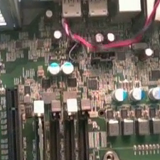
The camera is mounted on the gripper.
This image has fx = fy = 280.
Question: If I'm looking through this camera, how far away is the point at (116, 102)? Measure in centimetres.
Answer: The point at (116, 102) sits about 21.0 centimetres away.

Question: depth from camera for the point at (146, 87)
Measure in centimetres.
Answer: It's about 21.4 centimetres away.

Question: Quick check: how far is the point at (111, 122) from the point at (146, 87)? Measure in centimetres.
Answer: Straight line: 3.8 centimetres.

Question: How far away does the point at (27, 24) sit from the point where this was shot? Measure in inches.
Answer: The point at (27, 24) sits about 8.1 inches away.

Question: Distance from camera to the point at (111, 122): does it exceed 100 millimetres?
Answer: Yep.

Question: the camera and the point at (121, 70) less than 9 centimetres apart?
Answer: Nope.

